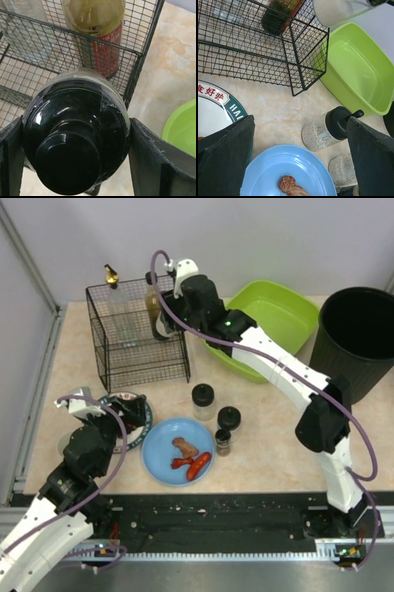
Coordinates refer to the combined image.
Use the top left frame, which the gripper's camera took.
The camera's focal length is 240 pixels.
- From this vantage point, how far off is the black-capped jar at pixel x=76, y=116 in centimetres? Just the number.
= 11.6
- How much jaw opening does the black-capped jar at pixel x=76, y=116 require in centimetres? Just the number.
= 5.8
